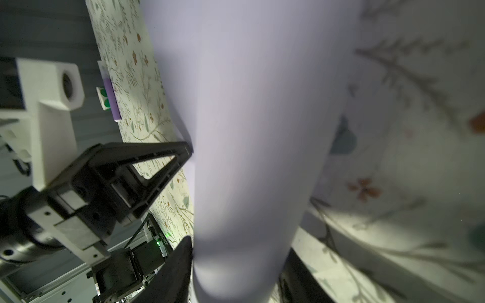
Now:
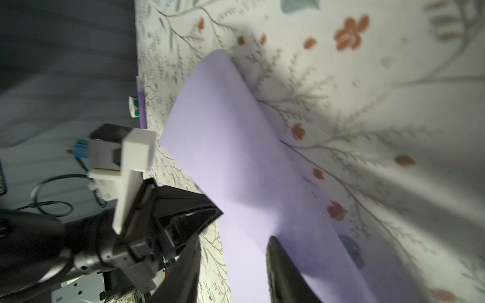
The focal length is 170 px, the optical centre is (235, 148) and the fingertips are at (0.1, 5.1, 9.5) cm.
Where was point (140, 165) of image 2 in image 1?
[51, 94]
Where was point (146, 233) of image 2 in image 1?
[74, 179]
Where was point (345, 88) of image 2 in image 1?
out of view
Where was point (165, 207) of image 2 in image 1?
[107, 155]
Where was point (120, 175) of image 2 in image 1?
[25, 110]
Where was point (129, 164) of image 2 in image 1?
[33, 94]
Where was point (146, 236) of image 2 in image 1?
[73, 183]
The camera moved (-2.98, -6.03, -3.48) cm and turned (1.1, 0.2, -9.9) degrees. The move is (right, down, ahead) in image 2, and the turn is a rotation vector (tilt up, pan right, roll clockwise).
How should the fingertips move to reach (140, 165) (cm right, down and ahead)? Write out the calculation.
In image 1: (51, 94)
Lens distortion: small
With the camera's turn undone = (51, 94) rotated by (-1.1, -0.2, 9.9) degrees = (63, 67)
Disparity in y = 67 - 165 = -98 px
Pixels from centre = 67 - 148 = -81 px
Depth = (focal length · move down - pixels from centre · move ahead) / disparity = (170 · (-6.03) - (-81) · (-3.48)) / (-98) = (-1025.1 - 281.88) / (-98) = -1306.98 / (-98) = 13.3 cm
Right of the camera = (x - centre x) · depth / focal length = (140 - 235) · 13.3 / 170 = -7.4 cm
Down from the camera = (y - centre y) · depth / focal length = (165 - 148) · 13.3 / 170 = 1.3 cm
Offset = (right, down, depth) - fingertips = (-7.4, 1.3, 13.3) - (0.1, 5.1, 9.5) = (-7.5, -3.8, 3.8) cm
Between the fingers? no
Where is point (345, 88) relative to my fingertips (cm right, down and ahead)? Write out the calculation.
In image 1: out of view, so can't triangulate
Estimated depth ≈ 9.7 cm
Right of the camera ≈ 6.3 cm
Down from the camera ≈ -3.2 cm
Offset = (right, down, depth) - fingertips = (6.3, -3.2, 9.7) - (0.1, 5.1, 9.5) = (6.2, -8.3, 0.2) cm
Between the fingers? no
